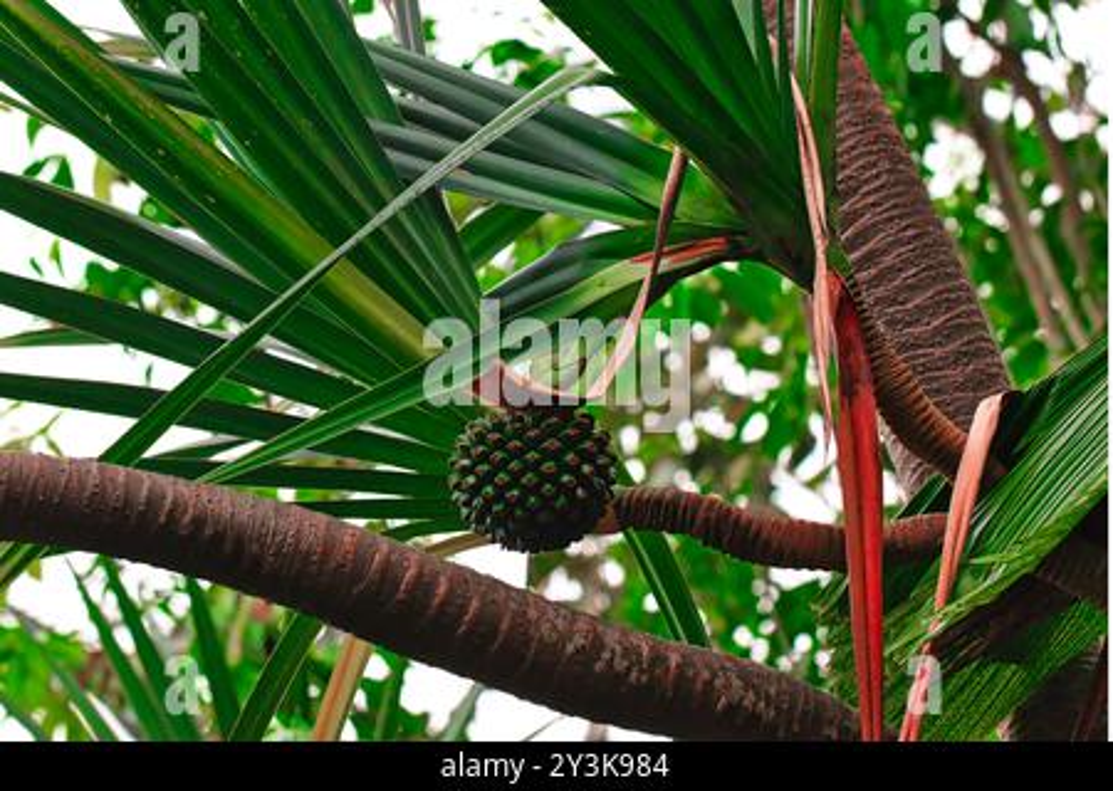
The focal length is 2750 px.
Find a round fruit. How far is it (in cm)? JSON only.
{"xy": [533, 475], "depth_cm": 228.1}
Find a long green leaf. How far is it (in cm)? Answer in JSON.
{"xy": [317, 273], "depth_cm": 200.1}
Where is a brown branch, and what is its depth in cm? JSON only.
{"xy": [906, 275], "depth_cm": 282.7}
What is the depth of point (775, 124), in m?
2.344
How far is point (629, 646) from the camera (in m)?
2.087
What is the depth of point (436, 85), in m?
2.608
